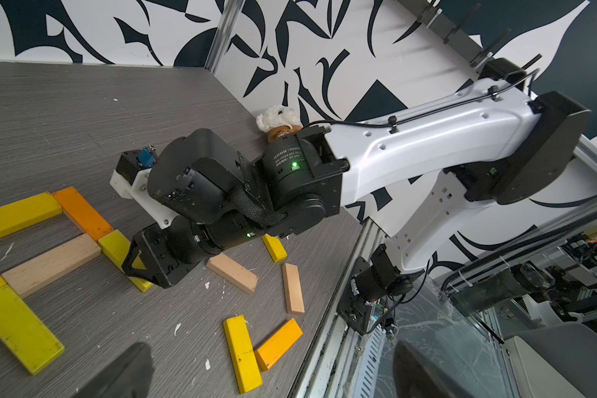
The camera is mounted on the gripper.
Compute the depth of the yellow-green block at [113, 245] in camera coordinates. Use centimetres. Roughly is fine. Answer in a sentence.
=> The yellow-green block at [113, 245] appears at a camera distance of 34 centimetres.
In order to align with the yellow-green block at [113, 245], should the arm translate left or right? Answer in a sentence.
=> In the photo, the yellow-green block at [113, 245] is found to the left of the gripper.
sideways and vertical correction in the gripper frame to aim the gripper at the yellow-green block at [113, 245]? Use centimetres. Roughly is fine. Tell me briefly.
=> You'd move 21 centimetres to the left and 10 centimetres down.
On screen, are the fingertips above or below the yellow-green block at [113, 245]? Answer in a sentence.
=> In the image, the fingertips are below the yellow-green block at [113, 245].
